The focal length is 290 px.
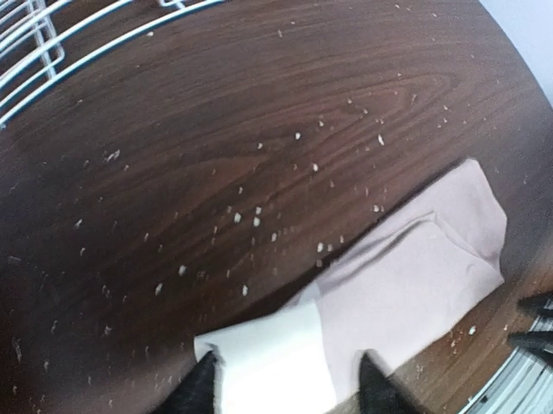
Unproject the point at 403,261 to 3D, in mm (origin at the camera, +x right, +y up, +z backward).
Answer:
(82, -32, -189)

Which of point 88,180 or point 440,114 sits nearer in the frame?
point 88,180

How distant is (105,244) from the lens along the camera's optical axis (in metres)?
0.16

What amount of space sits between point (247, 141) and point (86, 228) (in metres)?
0.12

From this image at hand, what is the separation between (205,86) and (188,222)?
99 millimetres

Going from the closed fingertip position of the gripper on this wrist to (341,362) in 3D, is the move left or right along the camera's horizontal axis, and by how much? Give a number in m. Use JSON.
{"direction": "right", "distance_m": 0.036}

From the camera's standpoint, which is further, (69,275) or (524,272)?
(524,272)

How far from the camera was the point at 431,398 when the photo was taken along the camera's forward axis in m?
0.18

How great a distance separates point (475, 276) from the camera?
208mm

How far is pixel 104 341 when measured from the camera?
146 millimetres

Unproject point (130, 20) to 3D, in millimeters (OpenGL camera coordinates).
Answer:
(-134, 169, -188)

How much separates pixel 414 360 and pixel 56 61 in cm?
37.4

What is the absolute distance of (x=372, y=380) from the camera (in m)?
0.08

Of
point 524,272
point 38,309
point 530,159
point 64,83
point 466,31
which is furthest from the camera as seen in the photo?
point 466,31

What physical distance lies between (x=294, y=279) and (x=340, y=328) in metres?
0.04

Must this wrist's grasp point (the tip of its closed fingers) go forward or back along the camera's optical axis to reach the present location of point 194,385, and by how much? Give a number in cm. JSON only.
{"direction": "back", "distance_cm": 2.2}

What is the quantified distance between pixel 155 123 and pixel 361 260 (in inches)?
6.57

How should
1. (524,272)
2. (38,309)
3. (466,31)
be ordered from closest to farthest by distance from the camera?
(38,309)
(524,272)
(466,31)

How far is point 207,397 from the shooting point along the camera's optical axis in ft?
0.27

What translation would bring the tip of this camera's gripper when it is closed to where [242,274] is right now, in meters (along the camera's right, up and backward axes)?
(-0.027, 0.016, -0.079)

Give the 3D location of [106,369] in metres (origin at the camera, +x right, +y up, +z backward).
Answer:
(-0.113, -0.098, -0.142)

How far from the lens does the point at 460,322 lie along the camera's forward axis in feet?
0.65

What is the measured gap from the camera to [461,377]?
19.1cm

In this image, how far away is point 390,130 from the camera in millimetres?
216

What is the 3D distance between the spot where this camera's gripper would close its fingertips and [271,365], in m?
0.08

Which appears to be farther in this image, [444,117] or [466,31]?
[466,31]

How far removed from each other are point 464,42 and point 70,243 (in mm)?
453
